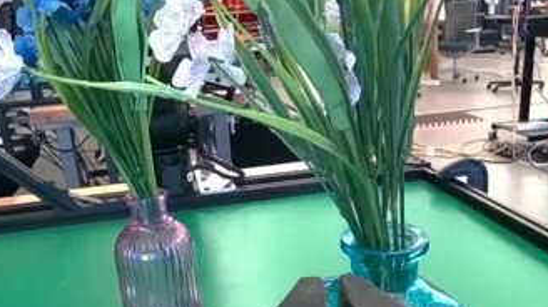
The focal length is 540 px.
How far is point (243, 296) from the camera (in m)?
0.518
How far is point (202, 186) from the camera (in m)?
0.797
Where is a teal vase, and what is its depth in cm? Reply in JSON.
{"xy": [406, 277], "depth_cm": 27.1}
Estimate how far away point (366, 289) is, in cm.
9.8
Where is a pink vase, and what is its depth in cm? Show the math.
Location: (159, 284)
Edges: (118, 287), (196, 274)
Size in pixels = √((196 − 118)² + (287 − 274)²) = 79 px
Actual size ≈ 5.6 cm
Depth = focal length × actual size / size in pixels = 540 × 5.6 / 79 = 38.3 cm
